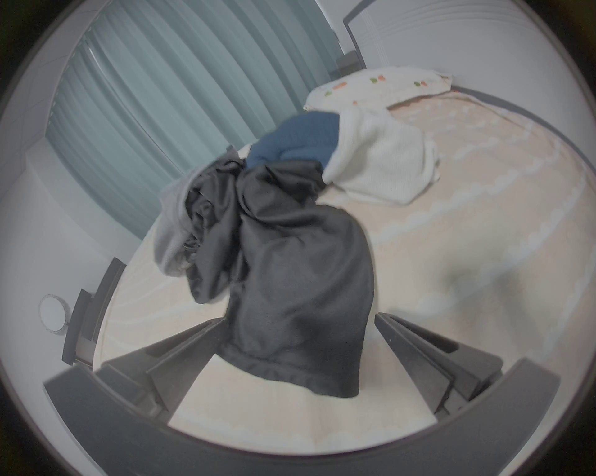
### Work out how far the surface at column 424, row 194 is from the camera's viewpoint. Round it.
6 inches

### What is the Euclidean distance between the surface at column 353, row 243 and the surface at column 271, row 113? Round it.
53 inches

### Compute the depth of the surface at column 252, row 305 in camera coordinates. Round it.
5 inches

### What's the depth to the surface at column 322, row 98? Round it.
16 inches

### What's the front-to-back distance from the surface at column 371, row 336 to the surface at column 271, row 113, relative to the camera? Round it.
37 inches

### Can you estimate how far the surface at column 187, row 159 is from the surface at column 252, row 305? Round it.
65 inches

